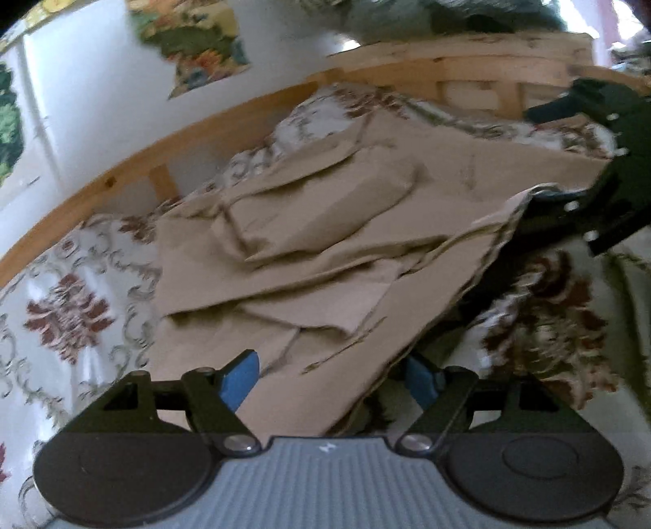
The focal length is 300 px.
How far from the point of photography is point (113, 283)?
398mm

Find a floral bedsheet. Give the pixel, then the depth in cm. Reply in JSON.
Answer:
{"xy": [69, 309], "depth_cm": 32.0}

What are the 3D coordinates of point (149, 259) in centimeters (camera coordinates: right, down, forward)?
(-30.8, -3.8, 45.3)

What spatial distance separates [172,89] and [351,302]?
0.670 m

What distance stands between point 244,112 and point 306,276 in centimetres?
52.2

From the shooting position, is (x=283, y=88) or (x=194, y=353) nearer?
(x=194, y=353)

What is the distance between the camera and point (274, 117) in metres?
0.673

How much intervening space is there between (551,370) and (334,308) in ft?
0.654

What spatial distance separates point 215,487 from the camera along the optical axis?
0.043 meters

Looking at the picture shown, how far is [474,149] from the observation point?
15.61 inches

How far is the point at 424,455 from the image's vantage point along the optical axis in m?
0.055

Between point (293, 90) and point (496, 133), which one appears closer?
point (496, 133)

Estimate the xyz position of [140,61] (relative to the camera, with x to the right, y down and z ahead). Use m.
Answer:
(-0.439, -0.514, 0.456)

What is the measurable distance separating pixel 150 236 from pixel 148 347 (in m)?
0.273

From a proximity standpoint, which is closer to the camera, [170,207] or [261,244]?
[261,244]

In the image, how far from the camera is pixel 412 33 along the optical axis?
0.460m

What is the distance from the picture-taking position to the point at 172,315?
0.310m

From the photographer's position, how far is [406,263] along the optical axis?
30.5 centimetres

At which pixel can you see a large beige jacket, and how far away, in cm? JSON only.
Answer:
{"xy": [326, 252], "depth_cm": 34.5}
